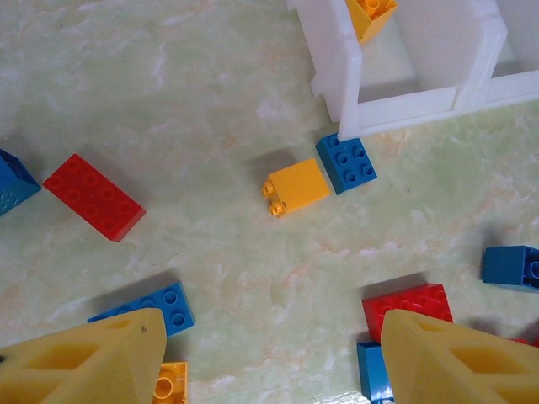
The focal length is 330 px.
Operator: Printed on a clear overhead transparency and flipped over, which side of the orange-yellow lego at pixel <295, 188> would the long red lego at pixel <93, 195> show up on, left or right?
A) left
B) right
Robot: B) right
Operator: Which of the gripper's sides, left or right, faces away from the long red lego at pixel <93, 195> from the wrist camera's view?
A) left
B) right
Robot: B) right
